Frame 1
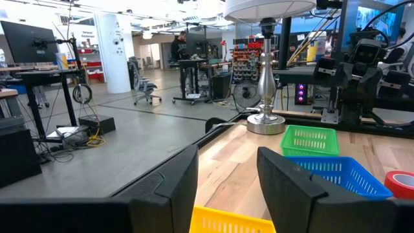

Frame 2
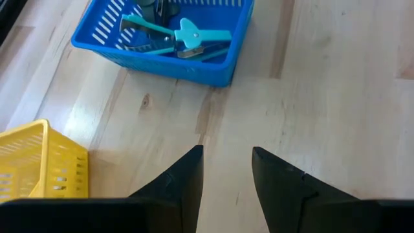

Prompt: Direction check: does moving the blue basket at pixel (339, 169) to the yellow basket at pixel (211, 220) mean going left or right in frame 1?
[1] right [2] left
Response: 2

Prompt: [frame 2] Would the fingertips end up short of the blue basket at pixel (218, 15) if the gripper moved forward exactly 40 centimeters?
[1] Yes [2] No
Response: 2

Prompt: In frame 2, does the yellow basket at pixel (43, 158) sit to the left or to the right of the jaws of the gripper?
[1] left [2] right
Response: 1

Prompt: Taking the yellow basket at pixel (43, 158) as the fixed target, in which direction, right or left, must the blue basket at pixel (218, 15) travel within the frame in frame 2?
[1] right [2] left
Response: 2

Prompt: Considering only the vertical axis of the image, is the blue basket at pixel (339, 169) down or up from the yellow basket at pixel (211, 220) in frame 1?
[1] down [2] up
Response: 2

